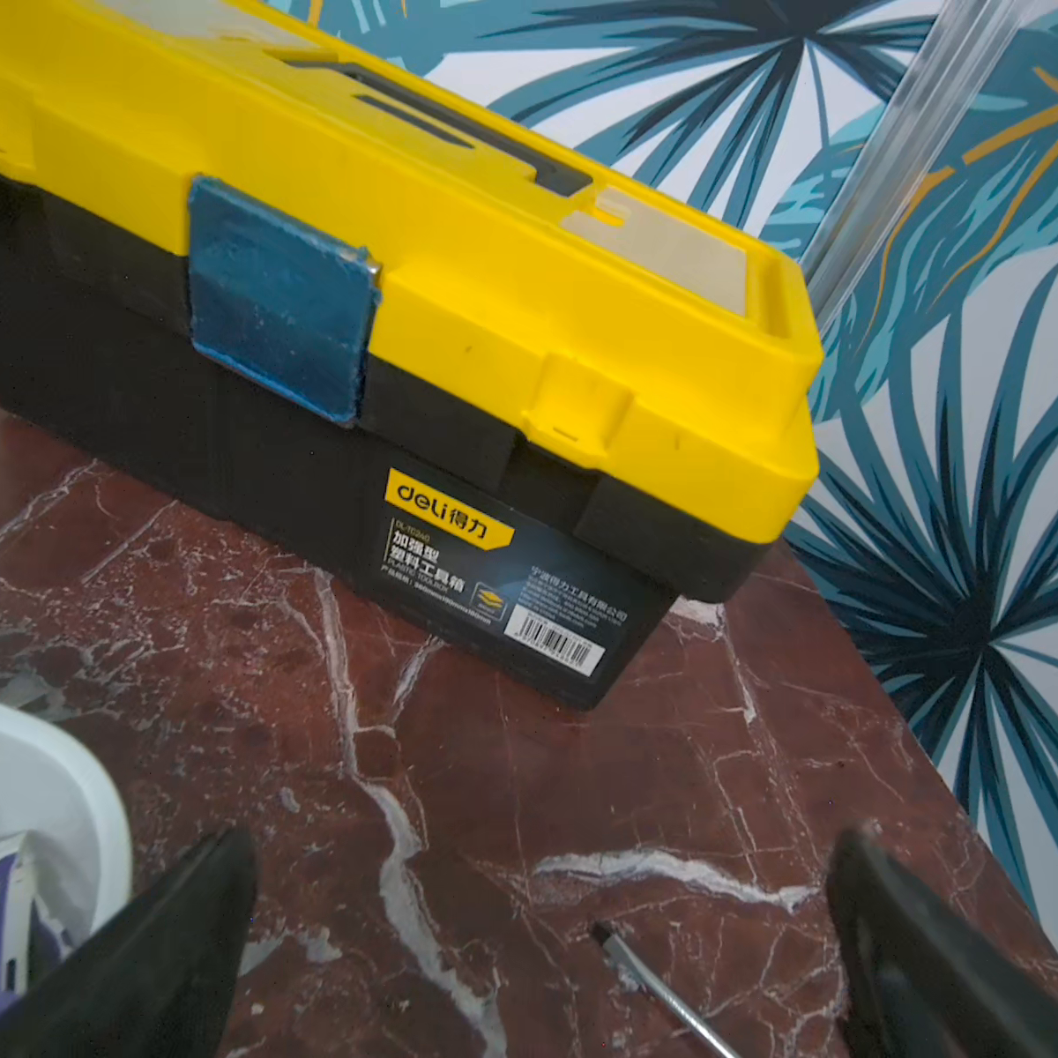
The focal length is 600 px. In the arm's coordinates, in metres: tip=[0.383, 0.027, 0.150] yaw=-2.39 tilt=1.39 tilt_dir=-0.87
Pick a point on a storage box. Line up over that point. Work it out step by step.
Storage box: pixel (443, 358)
Spot straight below the gripper: below the image
Error right in the image ≈ -0.035 m
Error up in the image ≈ 0.134 m
Image right, in the arm's axes = (cos(yaw), sin(yaw)) = (cos(-2.39), sin(-2.39)) = (-0.731, -0.683)
Image up, in the arm's axes = (-sin(yaw), cos(yaw)) = (0.683, -0.731)
Move = error right × image right + error up × image up = -0.035 × (-0.731, -0.683) + 0.134 × (0.683, -0.731) = (0.117, -0.074) m
Goal = tip + move = (0.383, 0.027) + (0.117, -0.074) = (0.500, -0.047) m
Length of the move = √(0.117² + (-0.074)²) = 0.138 m
Already lined up (within 0.02 m)? 0.138 ≥ 0.02, so no
